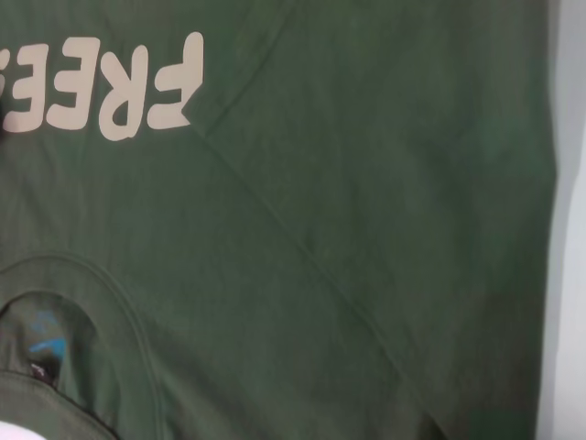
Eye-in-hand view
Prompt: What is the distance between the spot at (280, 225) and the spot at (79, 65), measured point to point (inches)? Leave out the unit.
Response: 6.5

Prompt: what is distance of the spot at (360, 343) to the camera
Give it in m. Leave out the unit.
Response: 0.219

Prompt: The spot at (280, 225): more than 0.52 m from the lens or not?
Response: Nope

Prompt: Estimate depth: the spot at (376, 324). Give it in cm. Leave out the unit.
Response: 21.6

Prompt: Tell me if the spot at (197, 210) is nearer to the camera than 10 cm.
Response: Nope

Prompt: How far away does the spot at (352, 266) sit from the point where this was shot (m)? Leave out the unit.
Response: 0.223

